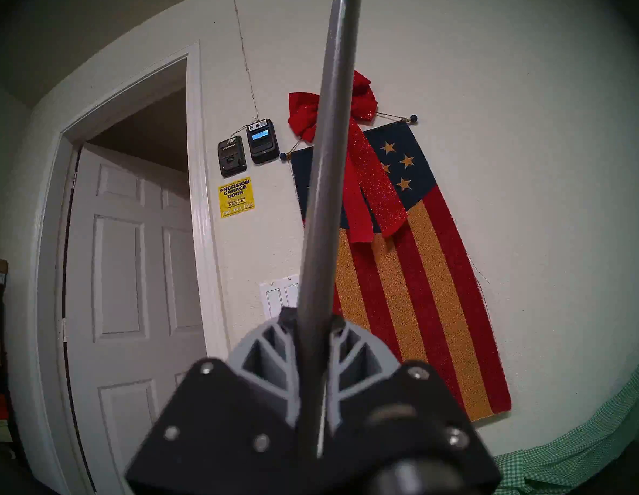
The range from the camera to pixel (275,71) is 23 centimeters.
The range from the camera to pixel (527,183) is 16 centimeters.
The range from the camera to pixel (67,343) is 17 centimeters.
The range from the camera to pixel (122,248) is 24 centimeters.
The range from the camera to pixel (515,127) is 18 centimeters.
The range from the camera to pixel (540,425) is 13 centimeters.
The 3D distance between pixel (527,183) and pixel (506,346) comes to 11 centimeters.
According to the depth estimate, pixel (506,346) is 14 centimeters from the camera.
